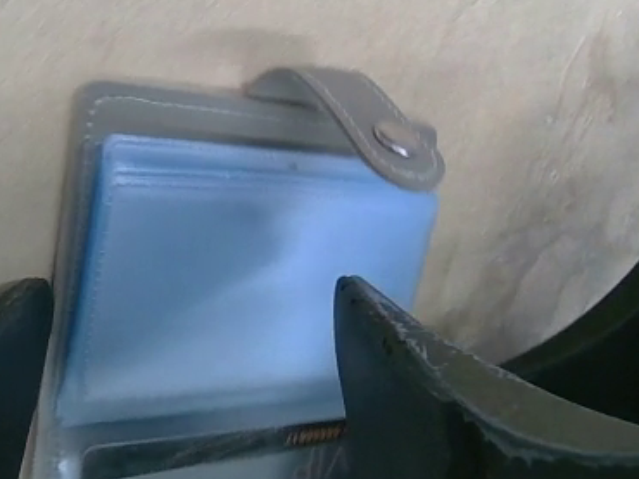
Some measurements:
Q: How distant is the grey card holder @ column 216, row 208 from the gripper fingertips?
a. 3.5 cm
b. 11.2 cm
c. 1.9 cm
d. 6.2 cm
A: c.
